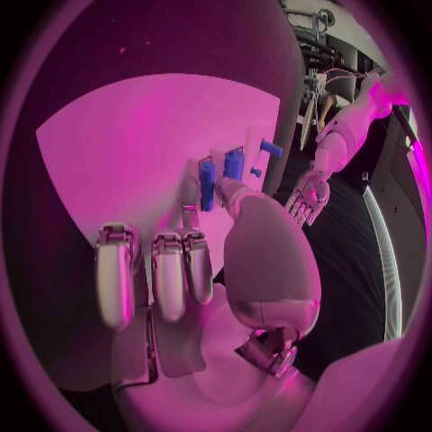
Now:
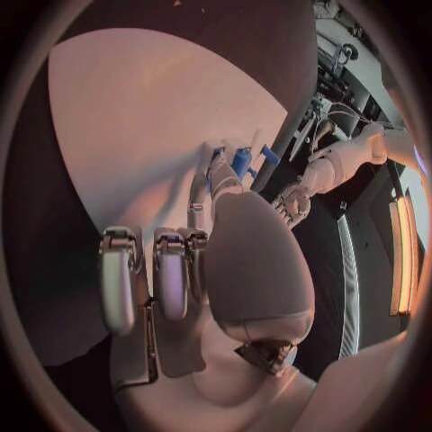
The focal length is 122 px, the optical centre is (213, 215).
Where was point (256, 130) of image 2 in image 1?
[249, 128]
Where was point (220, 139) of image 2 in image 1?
[207, 148]
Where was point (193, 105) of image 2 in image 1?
[170, 126]
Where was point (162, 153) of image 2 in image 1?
[151, 177]
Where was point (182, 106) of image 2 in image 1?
[158, 131]
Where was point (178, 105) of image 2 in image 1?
[155, 132]
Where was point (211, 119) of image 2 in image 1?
[192, 132]
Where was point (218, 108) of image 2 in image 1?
[196, 120]
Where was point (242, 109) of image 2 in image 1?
[224, 112]
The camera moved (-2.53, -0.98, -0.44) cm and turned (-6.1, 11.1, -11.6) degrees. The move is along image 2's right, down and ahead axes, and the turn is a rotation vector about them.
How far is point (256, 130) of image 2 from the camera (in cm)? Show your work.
In image 1: (249, 128)
Lens distortion: too large to triangulate
Estimated depth ~ 19.1 cm
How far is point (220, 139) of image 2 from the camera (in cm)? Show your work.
In image 1: (207, 148)
Lens distortion: too large to triangulate
Estimated depth ~ 13.5 cm
